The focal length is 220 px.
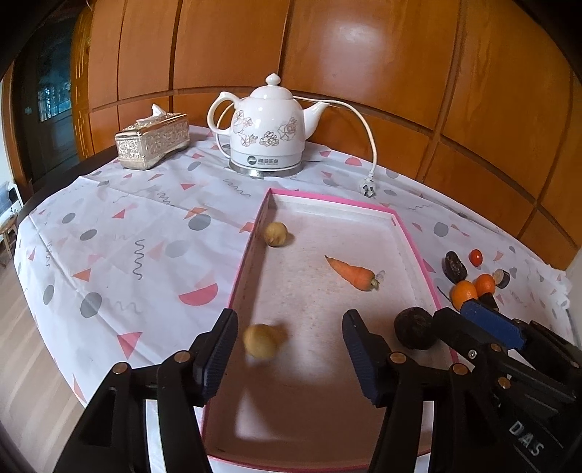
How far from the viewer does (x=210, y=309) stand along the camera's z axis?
18.5cm

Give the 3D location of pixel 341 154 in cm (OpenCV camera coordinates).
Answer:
(11.8, -22.1, 45.6)

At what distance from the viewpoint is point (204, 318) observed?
0.178 metres

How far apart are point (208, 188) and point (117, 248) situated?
0.175 m

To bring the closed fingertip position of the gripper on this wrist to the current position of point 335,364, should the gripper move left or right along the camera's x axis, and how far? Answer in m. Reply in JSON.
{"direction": "right", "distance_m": 0.038}

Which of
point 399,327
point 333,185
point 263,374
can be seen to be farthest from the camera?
point 333,185

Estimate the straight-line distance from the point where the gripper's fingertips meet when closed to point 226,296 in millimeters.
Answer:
89

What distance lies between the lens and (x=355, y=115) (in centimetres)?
42.1

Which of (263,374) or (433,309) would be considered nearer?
(263,374)

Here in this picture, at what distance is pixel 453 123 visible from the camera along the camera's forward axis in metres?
0.333

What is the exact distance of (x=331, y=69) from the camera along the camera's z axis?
36.6 cm

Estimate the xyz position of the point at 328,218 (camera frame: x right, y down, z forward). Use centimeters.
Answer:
(5.6, -4.9, 30.9)

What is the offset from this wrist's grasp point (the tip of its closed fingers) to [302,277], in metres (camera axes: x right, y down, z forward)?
(0.014, -0.011, 0.092)

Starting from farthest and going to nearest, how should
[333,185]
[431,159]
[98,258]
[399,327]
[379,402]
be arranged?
[431,159] → [333,185] → [98,258] → [399,327] → [379,402]

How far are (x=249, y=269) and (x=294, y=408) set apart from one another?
13.4 centimetres

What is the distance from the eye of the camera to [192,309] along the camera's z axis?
0.182m

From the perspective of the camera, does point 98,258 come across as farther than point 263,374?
Yes

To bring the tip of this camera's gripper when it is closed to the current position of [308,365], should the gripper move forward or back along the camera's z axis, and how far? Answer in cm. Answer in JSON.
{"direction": "forward", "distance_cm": 2.6}

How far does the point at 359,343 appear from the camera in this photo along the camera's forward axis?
90 millimetres

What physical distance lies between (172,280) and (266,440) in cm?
16.9

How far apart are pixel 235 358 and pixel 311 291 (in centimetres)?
9.6

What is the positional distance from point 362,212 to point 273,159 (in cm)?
19.0

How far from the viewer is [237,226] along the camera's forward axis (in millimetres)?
275

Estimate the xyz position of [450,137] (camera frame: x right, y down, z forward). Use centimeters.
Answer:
(37.1, -26.5, 35.8)

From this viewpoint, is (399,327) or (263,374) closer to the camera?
(263,374)

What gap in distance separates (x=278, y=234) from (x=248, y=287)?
2.74 inches

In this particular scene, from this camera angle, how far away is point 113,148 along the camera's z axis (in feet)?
1.750
